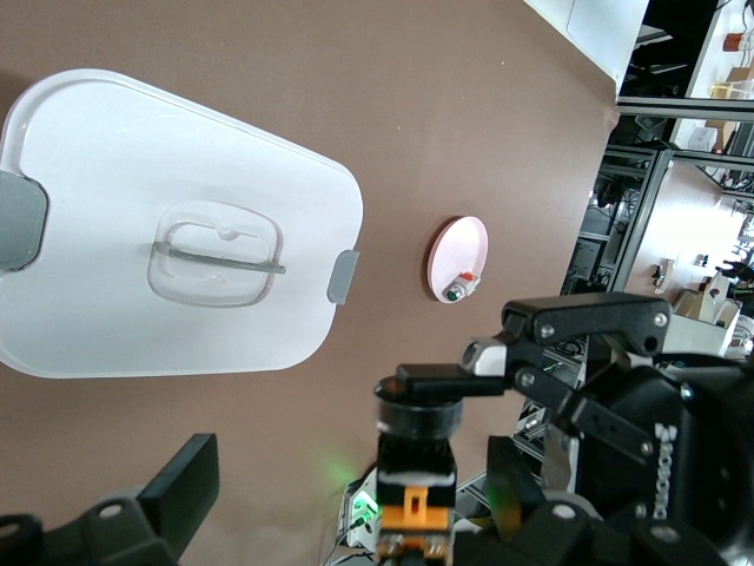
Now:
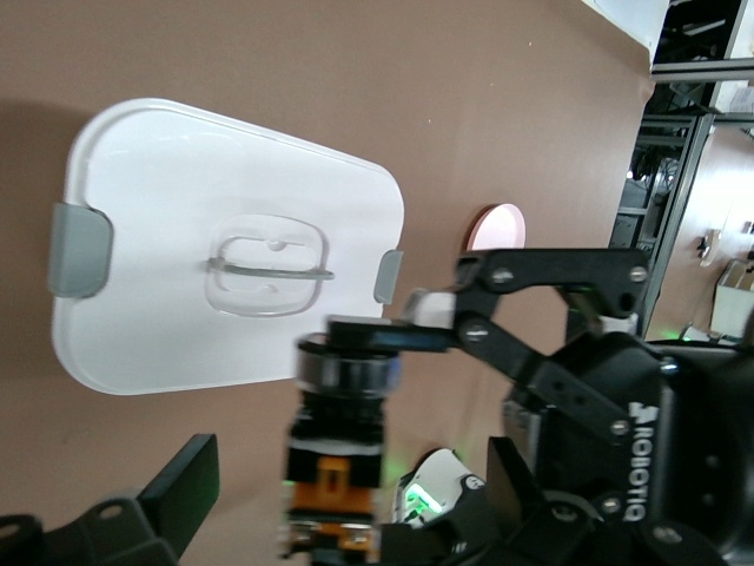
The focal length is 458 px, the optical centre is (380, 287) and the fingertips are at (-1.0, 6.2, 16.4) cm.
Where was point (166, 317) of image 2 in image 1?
[103, 299]
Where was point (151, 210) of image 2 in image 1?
[93, 186]
